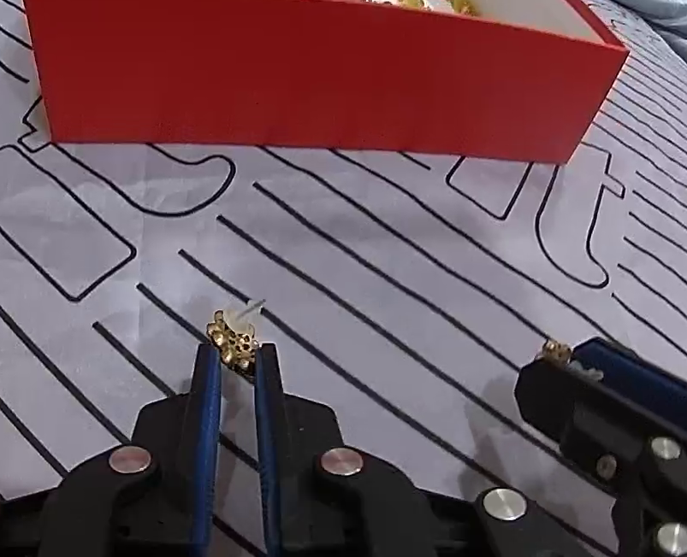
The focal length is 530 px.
Q1. Estimate the camera's range to the spot at x=88, y=70.
A1. 14.9 cm

Q2. the spot at x=278, y=492 or the spot at x=128, y=285 nearer to camera
A2. the spot at x=278, y=492

Q3. Which has the larger distance to the camera, the spot at x=326, y=199 or the spot at x=620, y=164?
A3. the spot at x=620, y=164

Q4. Along the viewing direction, how far away is the spot at x=33, y=211?
A4. 15.4 cm

Q5. What's the depth to the spot at x=118, y=157?
A5. 17.5 cm

Q6. Length of the straight line joining the spot at x=118, y=157 and the spot at x=88, y=70?
A6. 3.6 cm

